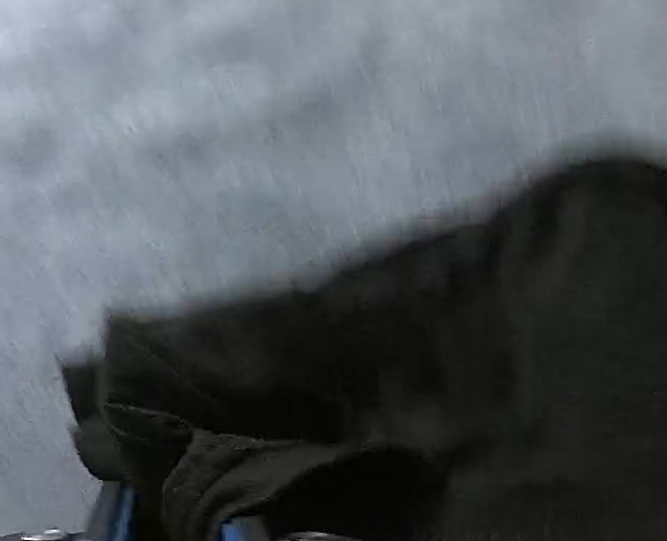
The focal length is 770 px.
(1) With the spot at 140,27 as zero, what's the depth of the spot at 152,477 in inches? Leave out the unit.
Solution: -9.5
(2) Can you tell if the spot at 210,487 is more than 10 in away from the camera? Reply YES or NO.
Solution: NO.
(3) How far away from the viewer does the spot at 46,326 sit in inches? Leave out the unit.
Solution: 9.6
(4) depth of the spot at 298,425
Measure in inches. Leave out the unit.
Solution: 6.6
